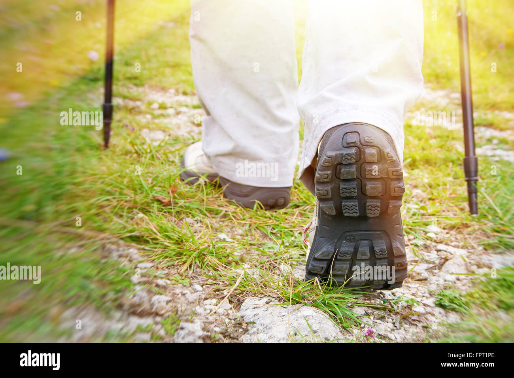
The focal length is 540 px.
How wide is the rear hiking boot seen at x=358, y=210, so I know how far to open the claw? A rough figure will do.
88 mm
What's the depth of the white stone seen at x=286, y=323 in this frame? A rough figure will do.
557 mm
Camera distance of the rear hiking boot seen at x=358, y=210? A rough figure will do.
552 mm
